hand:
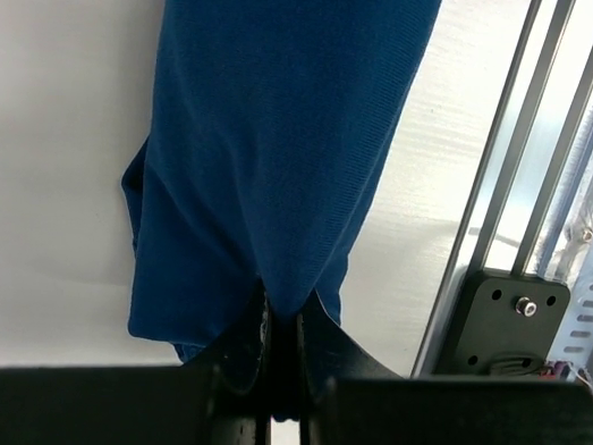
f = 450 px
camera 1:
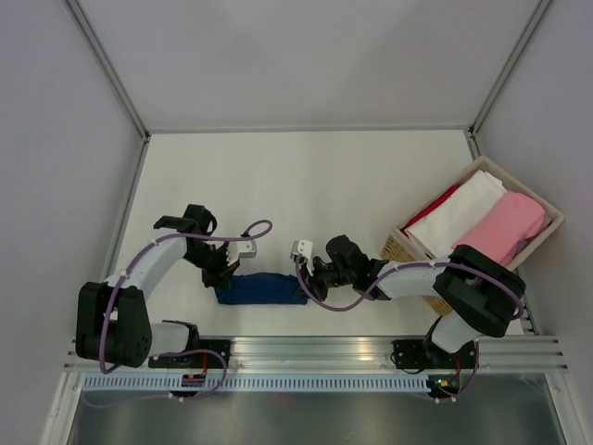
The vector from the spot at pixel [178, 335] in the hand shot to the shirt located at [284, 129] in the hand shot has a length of 10.2 cm.
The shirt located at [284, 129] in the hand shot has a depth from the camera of 11.4 cm.
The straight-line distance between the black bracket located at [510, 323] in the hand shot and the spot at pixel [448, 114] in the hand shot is 12.2 cm.
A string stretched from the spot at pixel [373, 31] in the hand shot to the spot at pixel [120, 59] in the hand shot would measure 10.2 cm.
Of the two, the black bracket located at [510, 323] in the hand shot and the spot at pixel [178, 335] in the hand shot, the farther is the black bracket located at [510, 323] in the hand shot.
